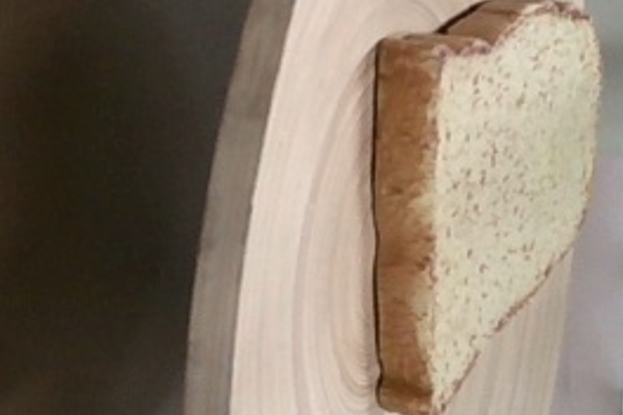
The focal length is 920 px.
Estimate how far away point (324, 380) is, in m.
0.241
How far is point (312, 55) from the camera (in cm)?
21.6
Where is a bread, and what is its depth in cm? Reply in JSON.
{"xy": [484, 137], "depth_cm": 27.5}
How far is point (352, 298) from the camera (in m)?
0.256
